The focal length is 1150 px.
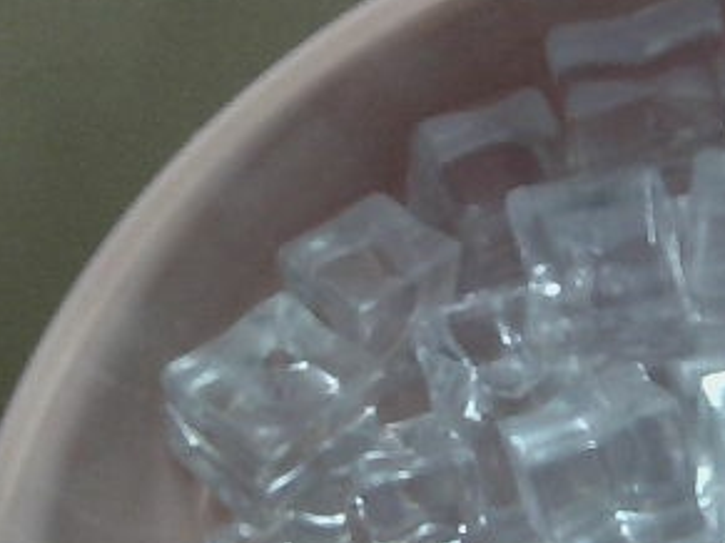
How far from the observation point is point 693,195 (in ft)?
0.502

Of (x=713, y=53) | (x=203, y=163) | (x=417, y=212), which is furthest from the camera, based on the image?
(x=417, y=212)

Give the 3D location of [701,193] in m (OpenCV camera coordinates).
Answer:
(0.046, -0.011, 0.153)

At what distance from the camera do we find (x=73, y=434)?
0.450 feet

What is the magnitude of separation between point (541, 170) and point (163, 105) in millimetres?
81

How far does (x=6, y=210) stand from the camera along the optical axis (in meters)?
0.219

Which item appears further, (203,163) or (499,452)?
(499,452)

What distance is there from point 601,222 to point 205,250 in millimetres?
53

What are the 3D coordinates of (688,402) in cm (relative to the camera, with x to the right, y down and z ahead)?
(4.6, 1.8, 15.9)

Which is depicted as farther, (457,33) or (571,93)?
(571,93)

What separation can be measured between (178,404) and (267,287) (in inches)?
0.84

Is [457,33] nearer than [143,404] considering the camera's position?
Yes

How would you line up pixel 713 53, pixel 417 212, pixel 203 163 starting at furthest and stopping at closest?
pixel 417 212
pixel 713 53
pixel 203 163

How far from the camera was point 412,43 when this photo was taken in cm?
12.6

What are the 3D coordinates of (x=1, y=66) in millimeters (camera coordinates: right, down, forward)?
(-65, -37, 214)

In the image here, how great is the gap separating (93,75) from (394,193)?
0.230ft

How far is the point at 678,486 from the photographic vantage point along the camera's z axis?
162 millimetres

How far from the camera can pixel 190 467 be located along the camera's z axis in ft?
0.571

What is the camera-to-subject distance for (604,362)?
159 mm

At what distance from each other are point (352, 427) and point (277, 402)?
12mm

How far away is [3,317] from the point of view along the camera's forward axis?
222 mm

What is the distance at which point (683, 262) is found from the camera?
0.505 feet

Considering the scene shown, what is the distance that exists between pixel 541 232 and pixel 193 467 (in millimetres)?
62
